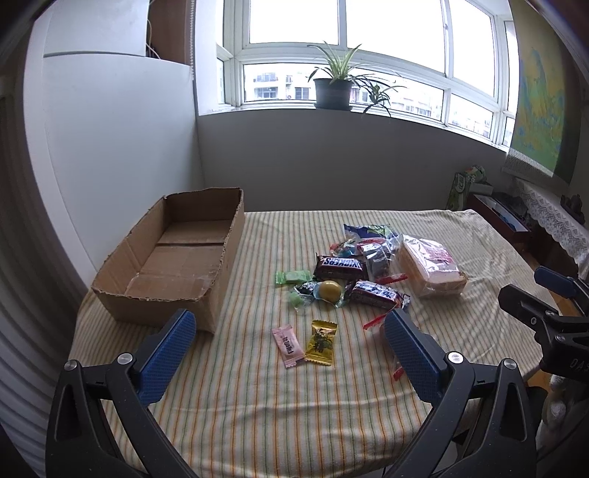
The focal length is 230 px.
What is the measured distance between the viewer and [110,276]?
22.7 centimetres

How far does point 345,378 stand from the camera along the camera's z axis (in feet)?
0.61

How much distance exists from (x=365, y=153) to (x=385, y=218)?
46.4cm

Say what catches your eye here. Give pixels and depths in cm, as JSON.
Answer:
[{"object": "striped yellow tablecloth", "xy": [258, 397], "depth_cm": 16.9}, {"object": "round yellow-green sweet", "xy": [330, 289], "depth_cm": 26.2}, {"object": "pink sachet", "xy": [288, 346], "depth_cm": 21.3}, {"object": "open brown cardboard box", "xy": [173, 257], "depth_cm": 32.5}, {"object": "yellow wrapped candy", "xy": [321, 344], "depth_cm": 21.3}]

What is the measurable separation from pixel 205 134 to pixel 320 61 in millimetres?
1022

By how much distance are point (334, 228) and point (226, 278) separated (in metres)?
0.21

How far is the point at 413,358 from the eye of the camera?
7.1 cm

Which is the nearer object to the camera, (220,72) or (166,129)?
(166,129)

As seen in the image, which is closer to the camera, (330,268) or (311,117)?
(330,268)

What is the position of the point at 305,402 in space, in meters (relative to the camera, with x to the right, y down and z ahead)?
(0.014, 0.141, 0.167)

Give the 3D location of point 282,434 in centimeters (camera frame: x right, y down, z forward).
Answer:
(-0.7, 16.0, 14.1)

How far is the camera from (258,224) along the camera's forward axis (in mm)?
405

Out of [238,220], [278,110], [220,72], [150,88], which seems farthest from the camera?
[220,72]

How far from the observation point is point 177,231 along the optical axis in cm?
38.6

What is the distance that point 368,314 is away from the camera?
0.25m

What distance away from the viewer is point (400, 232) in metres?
0.39

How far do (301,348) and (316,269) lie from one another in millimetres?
111

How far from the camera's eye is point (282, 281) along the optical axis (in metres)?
0.29
